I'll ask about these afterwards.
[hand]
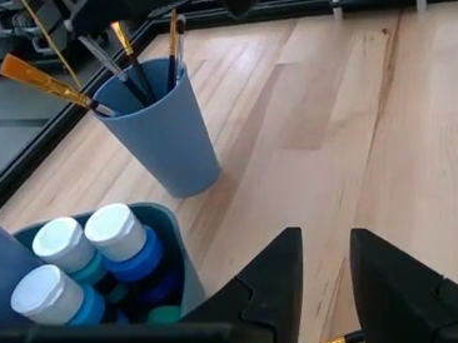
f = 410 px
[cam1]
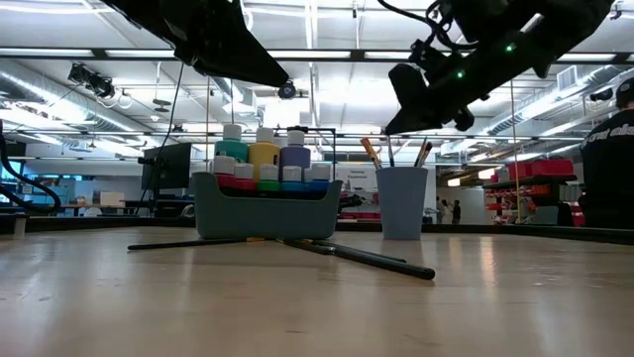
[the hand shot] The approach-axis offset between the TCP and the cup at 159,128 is 211 millimeters.
